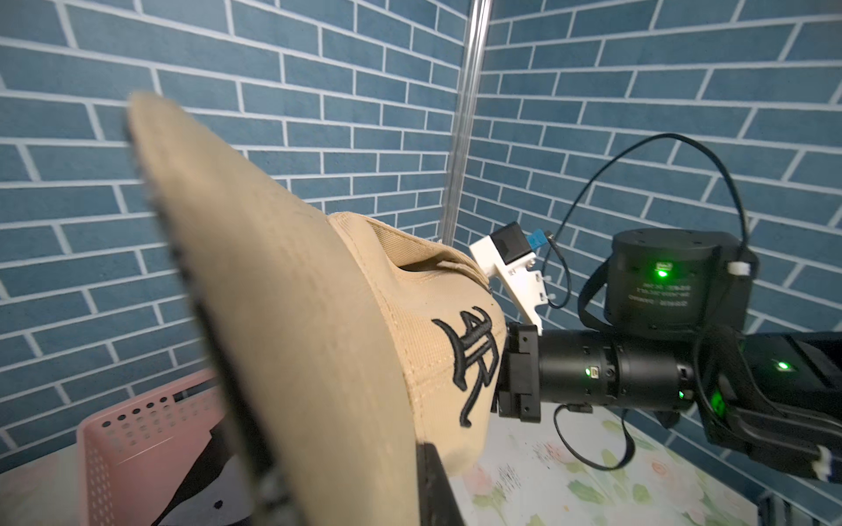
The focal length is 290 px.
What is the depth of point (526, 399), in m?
0.20
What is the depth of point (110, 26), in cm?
31.2
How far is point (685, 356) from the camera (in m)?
0.19
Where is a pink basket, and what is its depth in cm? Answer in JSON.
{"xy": [141, 441], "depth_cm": 41.3}
